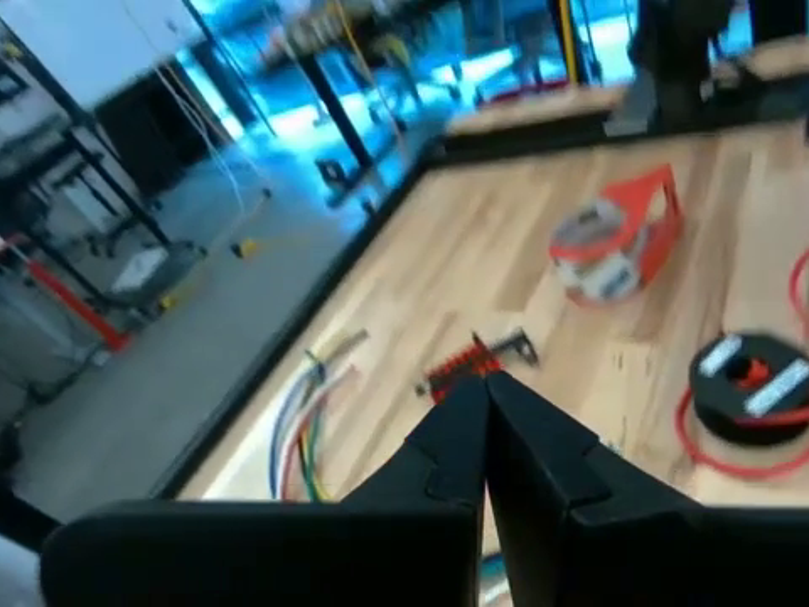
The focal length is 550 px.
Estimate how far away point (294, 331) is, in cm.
65.1
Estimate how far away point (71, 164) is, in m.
3.328
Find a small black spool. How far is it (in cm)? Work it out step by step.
Position in the image: (730, 402)
Opposite edges: (752, 334), (752, 445)
Size in pixels = 445 - 334 = 111 px
Real size ≈ 7.0 cm
Depth = focal length · real size / size in pixels = 550 · 7.0 / 111 = 34.7 cm
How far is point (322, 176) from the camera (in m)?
3.631
